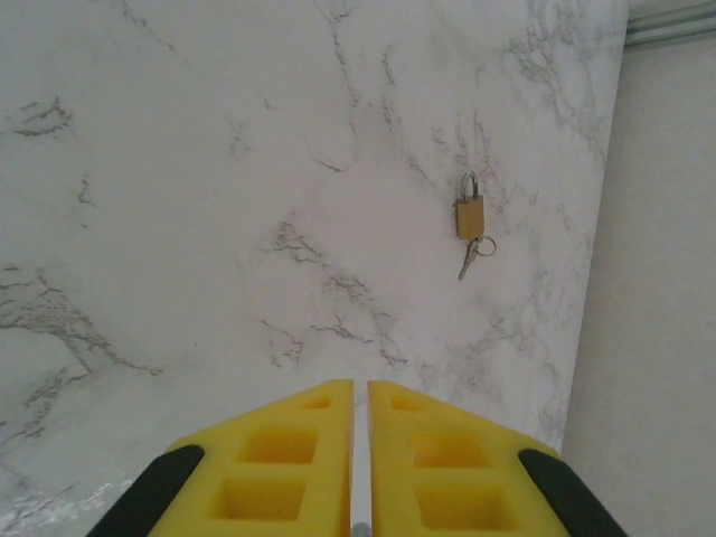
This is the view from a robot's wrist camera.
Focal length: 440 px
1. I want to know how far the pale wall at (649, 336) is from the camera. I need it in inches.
23.4 in
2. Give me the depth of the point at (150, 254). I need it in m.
0.134 m
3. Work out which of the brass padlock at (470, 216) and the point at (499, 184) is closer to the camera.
the brass padlock at (470, 216)
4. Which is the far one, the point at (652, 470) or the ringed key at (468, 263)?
the point at (652, 470)
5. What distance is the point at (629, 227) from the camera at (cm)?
62.6 cm
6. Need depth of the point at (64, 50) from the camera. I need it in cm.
11.1 cm
